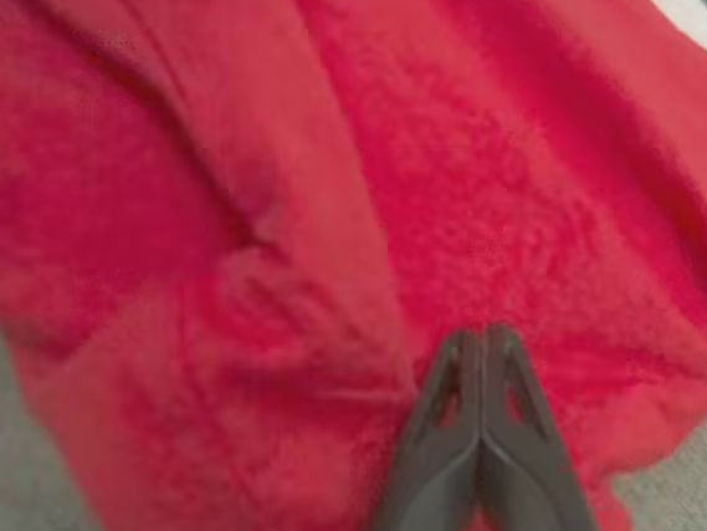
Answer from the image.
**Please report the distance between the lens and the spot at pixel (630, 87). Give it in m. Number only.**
0.111

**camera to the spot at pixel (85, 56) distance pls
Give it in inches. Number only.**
4.7

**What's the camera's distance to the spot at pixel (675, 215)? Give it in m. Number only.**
0.107

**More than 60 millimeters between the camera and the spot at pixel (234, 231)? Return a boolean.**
true

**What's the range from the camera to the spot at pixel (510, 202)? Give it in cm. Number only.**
11.5

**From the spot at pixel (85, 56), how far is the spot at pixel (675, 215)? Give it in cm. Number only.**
11.1

